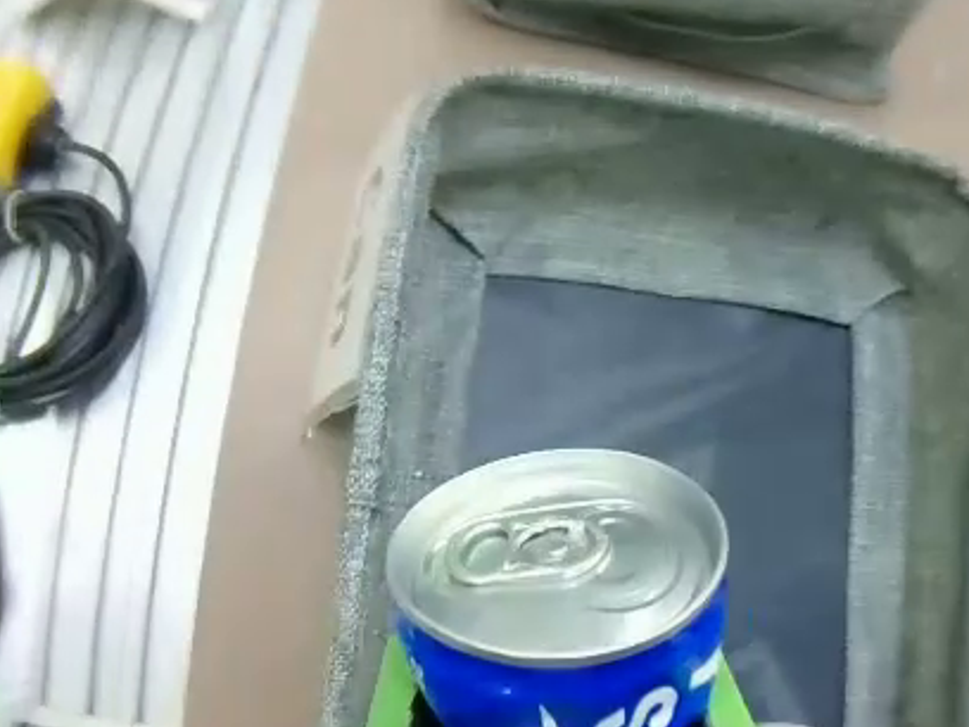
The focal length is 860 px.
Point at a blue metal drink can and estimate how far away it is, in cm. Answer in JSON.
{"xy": [556, 573], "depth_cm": 11.1}
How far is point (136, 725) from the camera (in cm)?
41.0
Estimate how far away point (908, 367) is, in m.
0.345
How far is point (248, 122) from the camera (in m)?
0.501
